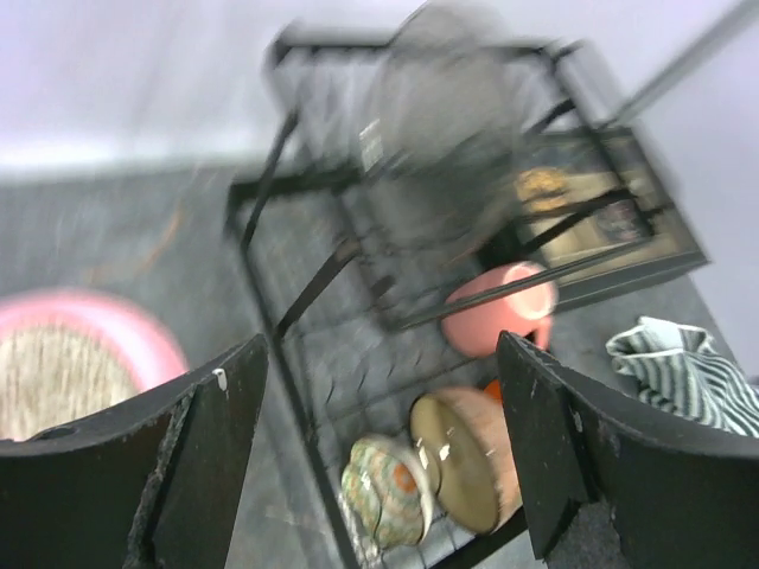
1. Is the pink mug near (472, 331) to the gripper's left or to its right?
Right, no doubt.
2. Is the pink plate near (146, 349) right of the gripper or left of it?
Left for the pink plate near (146, 349).
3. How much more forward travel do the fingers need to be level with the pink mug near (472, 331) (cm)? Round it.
20 centimeters.
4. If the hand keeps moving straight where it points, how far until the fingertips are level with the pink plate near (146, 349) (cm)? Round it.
It's 14 centimeters.
